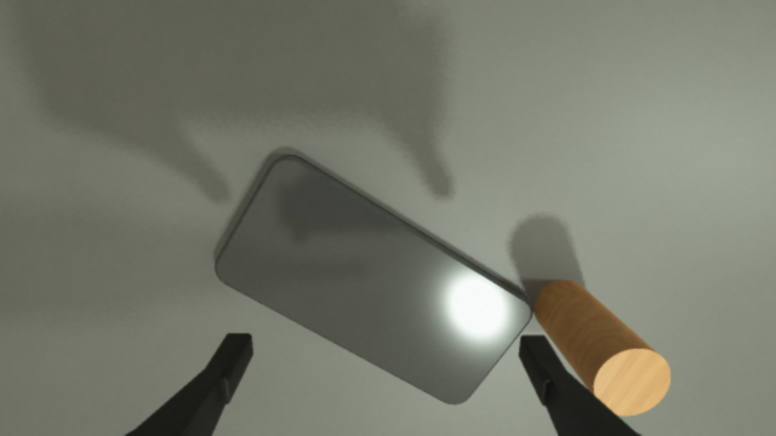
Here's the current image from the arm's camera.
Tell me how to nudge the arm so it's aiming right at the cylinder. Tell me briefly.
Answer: The offset is 3.4 in right and 0.5 in down.
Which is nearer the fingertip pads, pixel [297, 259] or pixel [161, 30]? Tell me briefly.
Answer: The answer is pixel [297, 259].
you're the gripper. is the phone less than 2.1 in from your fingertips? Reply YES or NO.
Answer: NO
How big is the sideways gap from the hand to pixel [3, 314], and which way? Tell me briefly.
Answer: Around 7.8 in left.
